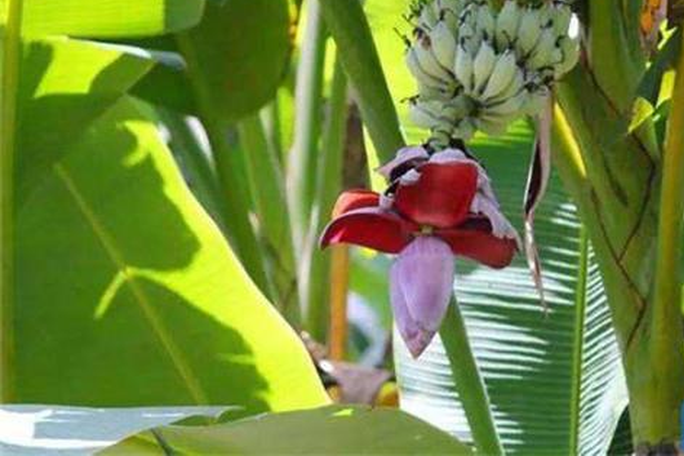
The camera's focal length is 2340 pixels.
what length is the purple flower bud at (421,289)
(in metres) about 0.16m
I'd like the distance from the camera to the banana bunch at (484,61). (in metres) about 3.32m
What does the purple flower bud at (421,289) measure across in metres? about 0.08m
For the leaf midrib at (135,288), is its width over 0.03m? Write 1 for yes and 0 for no. 0
The leaf midrib at (135,288) is how far from the camera in metres? about 4.22m
For the log: distance between the leaf midrib at (135,288) and the purple flower bud at (421,289) in metres? about 1.16m
